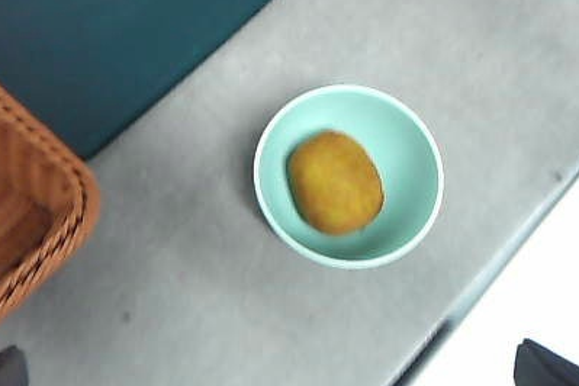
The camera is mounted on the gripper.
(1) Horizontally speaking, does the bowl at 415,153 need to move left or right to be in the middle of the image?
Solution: Left
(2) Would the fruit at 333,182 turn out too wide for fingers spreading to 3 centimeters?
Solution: Yes
